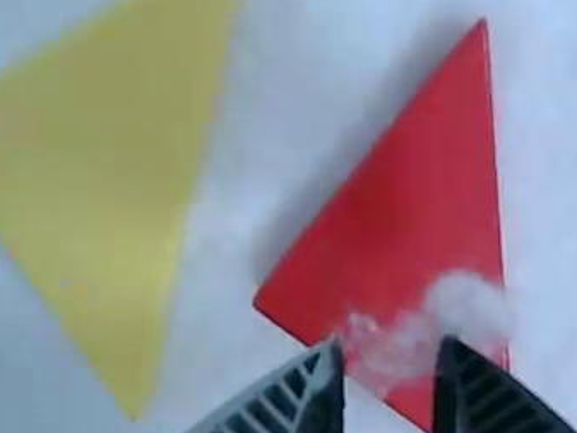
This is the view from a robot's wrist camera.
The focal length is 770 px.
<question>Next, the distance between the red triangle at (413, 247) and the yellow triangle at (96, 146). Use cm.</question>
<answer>6.2</answer>
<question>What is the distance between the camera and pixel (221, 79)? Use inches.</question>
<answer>5.7</answer>
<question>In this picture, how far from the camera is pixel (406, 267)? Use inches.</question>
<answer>5.8</answer>
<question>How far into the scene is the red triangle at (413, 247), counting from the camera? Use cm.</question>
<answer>14.5</answer>
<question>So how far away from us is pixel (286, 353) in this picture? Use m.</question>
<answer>0.159</answer>
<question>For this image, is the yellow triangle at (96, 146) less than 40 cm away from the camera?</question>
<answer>Yep.</answer>
